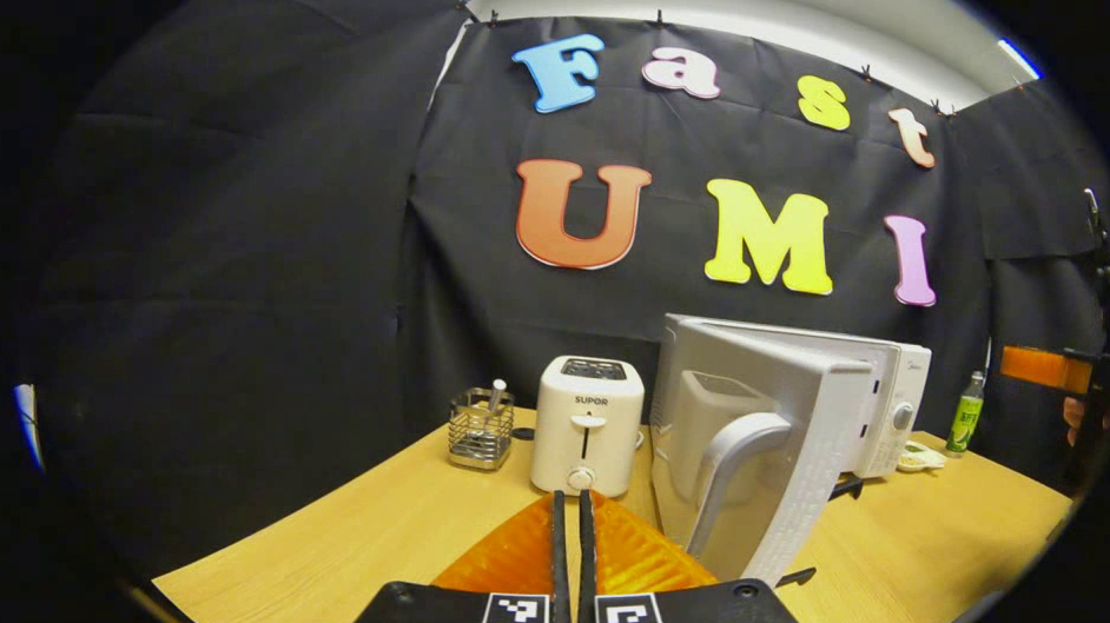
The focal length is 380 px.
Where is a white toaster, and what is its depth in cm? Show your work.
Location: (588, 388)
Edges: (536, 421), (639, 432)
Span in the image = sqrt((639 - 536)^2 + (432 - 421)^2) = 104 px
Actual span ≈ 11.6 cm
Distance from the camera = focal length * actual span / span in the image = 380 * 11.6 / 104 = 42.4 cm
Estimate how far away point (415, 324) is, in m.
0.857
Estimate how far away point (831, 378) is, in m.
0.125
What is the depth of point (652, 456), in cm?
53.8
